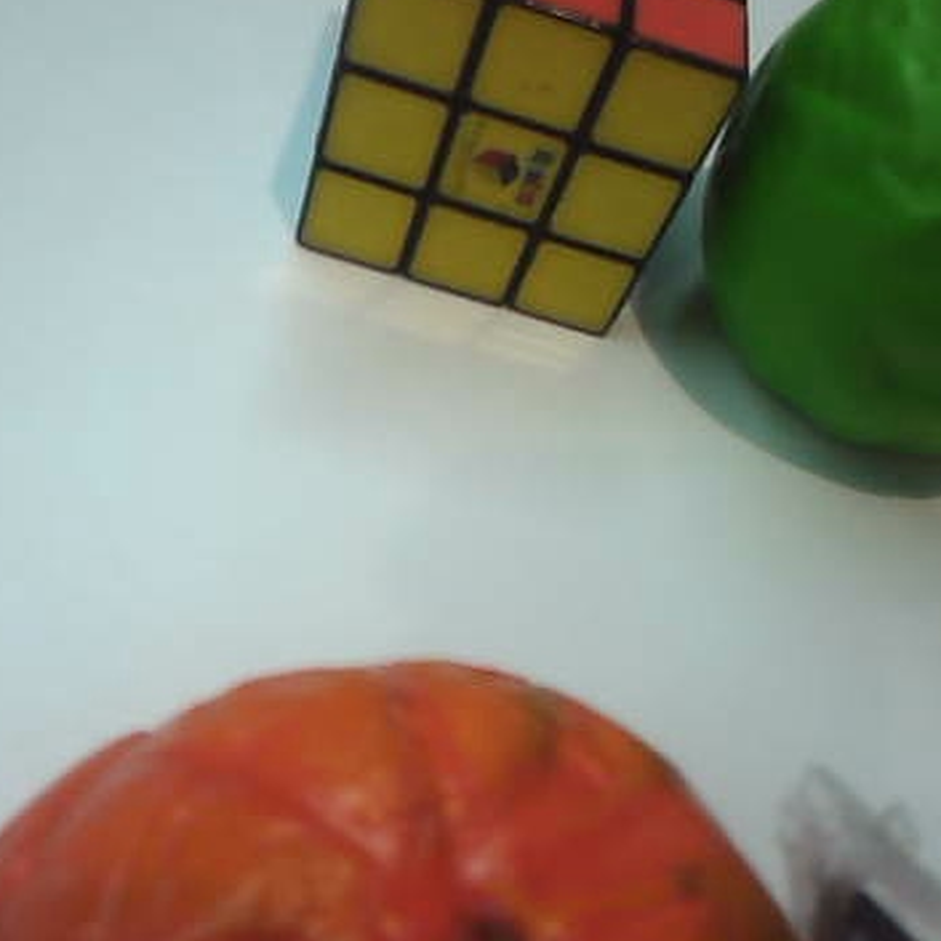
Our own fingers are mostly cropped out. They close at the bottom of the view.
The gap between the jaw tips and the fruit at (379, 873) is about 10 millimeters.
